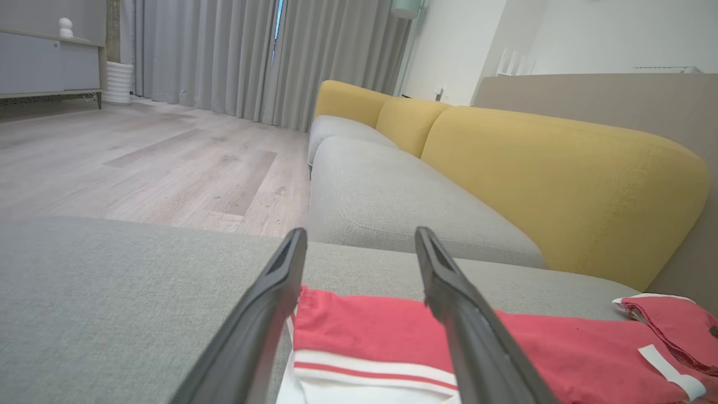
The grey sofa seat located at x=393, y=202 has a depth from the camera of 25.7 inches.
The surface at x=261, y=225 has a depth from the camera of 43.8 inches.
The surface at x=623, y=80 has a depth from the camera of 34.8 inches.
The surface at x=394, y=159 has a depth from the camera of 45.3 inches.
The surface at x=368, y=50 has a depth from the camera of 126.7 inches.
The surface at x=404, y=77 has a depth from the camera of 124.0 inches.
